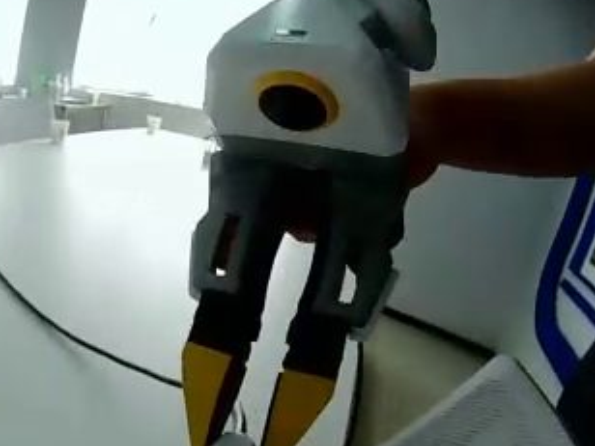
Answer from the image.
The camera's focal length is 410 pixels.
what is distance of the surface at <4, 180> to the camera
(A) 77.0 centimeters
(B) 37.0 centimeters
(C) 160.3 centimeters
A
Which sits further from the lens, the surface at <464, 396> or the surface at <294, 39>?
(A) the surface at <294, 39>
(B) the surface at <464, 396>
B
Checking: how far is the surface at <226, 10> from my camera right now?
(A) 491.4 centimeters
(B) 949.8 centimeters
(C) 254.2 centimeters
C
Where along the depth axis is the surface at <184, 132>, counting from the camera?
(A) 852.8 centimeters
(B) 273.2 centimeters
(C) 482.7 centimeters
B
Depth to the surface at <391, 278>, please.
(A) 15.8 centimeters
(B) 7.9 centimeters
A
What's the range from the camera to the surface at <163, 367>?
(A) 36.3 centimeters
(B) 21.1 centimeters
(C) 62.2 centimeters
(D) 12.3 centimeters
A
